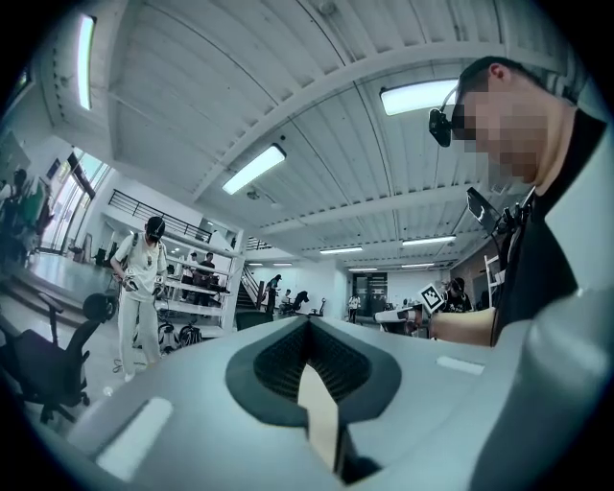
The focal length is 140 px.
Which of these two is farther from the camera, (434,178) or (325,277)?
(325,277)

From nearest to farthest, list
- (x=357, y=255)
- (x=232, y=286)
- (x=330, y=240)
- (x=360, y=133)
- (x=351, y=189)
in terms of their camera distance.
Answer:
1. (x=360, y=133)
2. (x=351, y=189)
3. (x=232, y=286)
4. (x=330, y=240)
5. (x=357, y=255)

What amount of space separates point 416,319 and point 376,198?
2413mm

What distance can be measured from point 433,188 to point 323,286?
430.7cm

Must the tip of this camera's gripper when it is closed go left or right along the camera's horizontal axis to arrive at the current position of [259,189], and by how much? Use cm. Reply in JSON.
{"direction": "left", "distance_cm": 84.6}

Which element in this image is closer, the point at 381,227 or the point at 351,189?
the point at 351,189

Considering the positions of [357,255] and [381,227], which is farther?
[357,255]

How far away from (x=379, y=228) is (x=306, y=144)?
8.521 feet

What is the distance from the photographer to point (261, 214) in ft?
10.902

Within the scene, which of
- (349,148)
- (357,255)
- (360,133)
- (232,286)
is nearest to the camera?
(360,133)

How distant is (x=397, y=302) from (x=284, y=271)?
4.583 m

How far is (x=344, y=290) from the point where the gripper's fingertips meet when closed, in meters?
5.609

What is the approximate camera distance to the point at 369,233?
141.39 inches

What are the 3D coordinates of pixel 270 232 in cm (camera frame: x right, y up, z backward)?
(-97.3, 33.3, -379.4)

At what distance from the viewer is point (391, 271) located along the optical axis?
17.198 feet

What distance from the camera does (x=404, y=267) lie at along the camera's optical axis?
4.864m

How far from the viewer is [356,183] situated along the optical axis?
206.1cm

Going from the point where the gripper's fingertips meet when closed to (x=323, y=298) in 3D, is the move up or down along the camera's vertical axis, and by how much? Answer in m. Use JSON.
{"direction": "down", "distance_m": 1.845}

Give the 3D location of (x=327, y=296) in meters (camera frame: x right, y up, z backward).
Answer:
(0.739, -1.819, -4.878)

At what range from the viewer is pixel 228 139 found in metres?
1.472

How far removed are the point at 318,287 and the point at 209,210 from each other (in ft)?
13.678

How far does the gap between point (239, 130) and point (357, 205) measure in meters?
2.168

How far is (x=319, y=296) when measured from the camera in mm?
4986

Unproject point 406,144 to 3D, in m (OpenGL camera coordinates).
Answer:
(1.152, 1.166, -1.277)

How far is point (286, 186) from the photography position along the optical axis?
92.15 inches

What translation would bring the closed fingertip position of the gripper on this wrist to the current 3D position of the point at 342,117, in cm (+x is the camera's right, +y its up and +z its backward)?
(35.1, 134.8, -105.5)

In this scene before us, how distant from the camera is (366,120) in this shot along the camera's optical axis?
1.142 m
